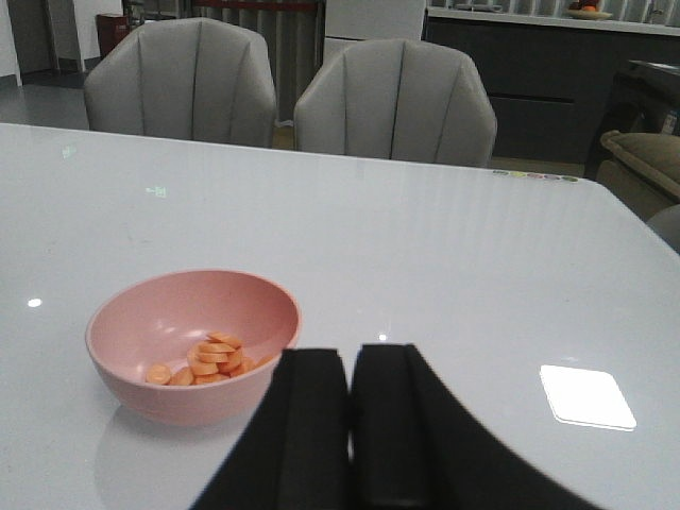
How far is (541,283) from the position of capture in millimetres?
549

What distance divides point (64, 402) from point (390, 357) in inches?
12.79

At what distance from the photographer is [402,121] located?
130.4 centimetres

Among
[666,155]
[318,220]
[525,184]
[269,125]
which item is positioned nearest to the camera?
[318,220]

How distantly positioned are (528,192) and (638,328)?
358mm

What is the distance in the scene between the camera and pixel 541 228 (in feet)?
2.241

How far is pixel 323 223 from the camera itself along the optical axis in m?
0.648

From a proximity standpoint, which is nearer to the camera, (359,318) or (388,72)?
(359,318)

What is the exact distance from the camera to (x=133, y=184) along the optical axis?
0.722 meters

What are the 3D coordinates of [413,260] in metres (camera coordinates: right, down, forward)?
(0.084, 0.020, 0.574)

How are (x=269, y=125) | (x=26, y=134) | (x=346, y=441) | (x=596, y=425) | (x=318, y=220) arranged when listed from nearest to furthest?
(x=346, y=441), (x=596, y=425), (x=318, y=220), (x=26, y=134), (x=269, y=125)

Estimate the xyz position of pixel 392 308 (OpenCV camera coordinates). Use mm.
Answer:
(51, 61, 484)

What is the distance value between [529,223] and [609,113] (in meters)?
1.499

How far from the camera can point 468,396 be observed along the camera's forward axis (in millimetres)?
384

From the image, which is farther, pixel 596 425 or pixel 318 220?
pixel 318 220

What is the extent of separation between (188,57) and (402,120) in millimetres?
574

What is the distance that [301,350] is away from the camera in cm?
10.8

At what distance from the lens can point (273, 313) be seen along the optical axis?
0.394m

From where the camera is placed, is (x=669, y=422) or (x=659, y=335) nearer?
(x=669, y=422)

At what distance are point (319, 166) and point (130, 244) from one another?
1.240 ft

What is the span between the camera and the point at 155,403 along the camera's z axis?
29.3 centimetres

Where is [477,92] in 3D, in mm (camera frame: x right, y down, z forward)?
(321, -343, 1203)

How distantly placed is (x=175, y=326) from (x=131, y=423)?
7.8 centimetres
